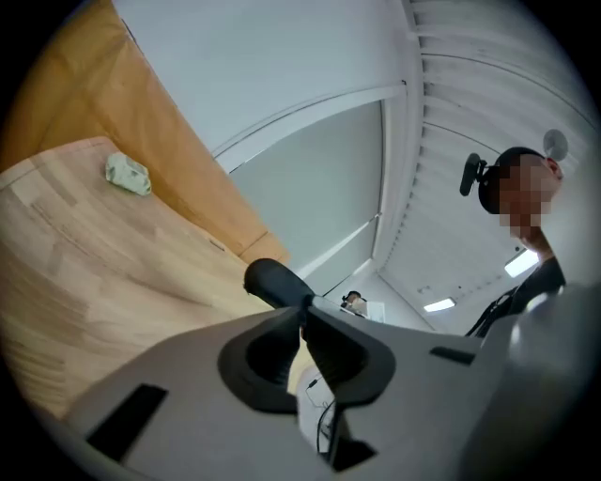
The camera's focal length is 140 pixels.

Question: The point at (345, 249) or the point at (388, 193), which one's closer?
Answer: point at (388, 193)

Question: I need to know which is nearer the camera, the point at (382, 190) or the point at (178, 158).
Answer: point at (178, 158)

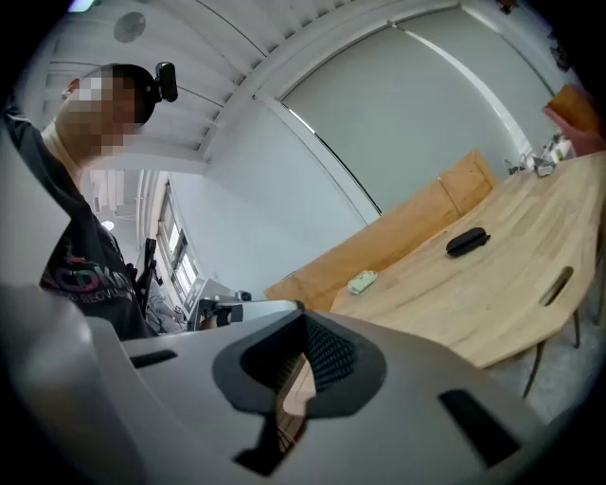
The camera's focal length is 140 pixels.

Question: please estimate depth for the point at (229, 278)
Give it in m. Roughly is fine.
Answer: 1.6

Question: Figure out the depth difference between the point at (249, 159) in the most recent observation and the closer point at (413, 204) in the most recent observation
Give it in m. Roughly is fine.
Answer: 0.5

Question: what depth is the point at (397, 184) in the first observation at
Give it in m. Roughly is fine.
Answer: 1.6

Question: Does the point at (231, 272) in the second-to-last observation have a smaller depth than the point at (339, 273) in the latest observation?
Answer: Yes.

